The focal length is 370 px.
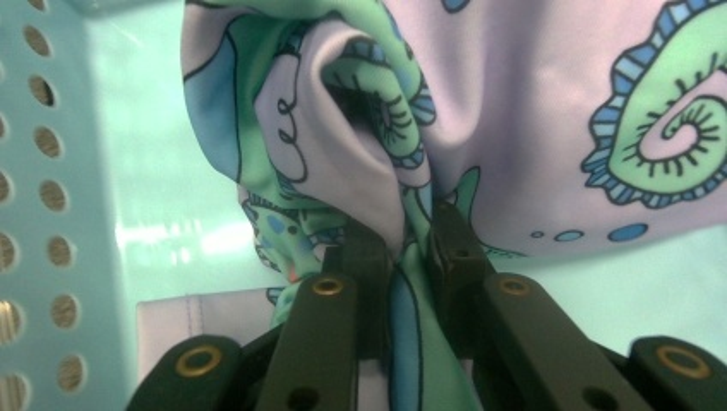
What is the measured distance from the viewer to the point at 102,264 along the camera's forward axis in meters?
0.115

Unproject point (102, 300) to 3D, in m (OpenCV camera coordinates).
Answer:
(-0.080, 0.029, 0.112)

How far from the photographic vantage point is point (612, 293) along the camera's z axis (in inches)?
5.15

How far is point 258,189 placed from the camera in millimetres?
102

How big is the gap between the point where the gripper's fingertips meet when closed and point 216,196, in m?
0.064

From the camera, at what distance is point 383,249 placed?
8.4 cm

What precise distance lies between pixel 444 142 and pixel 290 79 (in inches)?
1.48

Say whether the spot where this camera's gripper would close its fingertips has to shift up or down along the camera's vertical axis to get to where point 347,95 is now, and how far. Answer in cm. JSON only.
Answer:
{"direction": "up", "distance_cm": 3.0}

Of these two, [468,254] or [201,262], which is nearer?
[468,254]

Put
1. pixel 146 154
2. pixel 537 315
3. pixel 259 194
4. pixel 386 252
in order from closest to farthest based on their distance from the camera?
pixel 537 315 → pixel 386 252 → pixel 259 194 → pixel 146 154

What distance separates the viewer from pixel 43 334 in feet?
0.295

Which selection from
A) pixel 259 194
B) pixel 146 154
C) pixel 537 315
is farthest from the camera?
pixel 146 154

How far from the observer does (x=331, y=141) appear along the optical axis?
0.073 metres

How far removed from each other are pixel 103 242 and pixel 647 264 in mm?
185

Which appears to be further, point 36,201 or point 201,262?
point 201,262

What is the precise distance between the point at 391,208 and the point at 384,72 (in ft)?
0.094

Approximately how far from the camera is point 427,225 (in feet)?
0.275

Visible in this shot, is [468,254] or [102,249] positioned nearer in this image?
[468,254]

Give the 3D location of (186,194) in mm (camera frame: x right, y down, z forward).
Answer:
(-62, -4, 128)

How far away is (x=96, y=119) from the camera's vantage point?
12.6cm

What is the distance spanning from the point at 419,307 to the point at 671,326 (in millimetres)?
115

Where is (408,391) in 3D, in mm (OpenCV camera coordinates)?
(8, 31, 63)

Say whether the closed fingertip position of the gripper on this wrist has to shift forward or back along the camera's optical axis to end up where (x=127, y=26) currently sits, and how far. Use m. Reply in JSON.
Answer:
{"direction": "forward", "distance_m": 0.021}

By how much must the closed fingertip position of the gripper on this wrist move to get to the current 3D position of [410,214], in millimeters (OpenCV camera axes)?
(1, -5, -29)

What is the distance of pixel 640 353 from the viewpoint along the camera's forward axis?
0.057 meters

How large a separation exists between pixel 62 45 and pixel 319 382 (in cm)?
13.4
